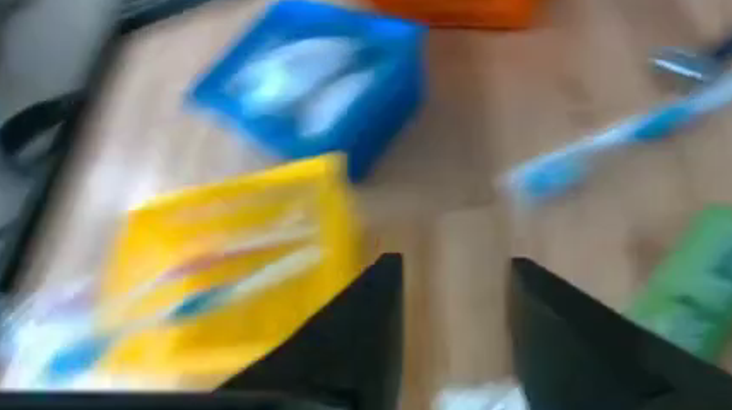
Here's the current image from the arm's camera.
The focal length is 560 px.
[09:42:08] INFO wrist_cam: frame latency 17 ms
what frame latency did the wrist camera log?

17 ms

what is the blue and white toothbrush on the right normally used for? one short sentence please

it's used for brushing your teeth.

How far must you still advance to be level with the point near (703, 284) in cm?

about 11.0 cm

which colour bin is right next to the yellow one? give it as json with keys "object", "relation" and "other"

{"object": "blue bin", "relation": "next to", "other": "yellow bin"}

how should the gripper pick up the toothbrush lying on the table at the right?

gently, by the handle, not the bristles

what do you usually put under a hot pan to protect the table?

a trivet or heat mat

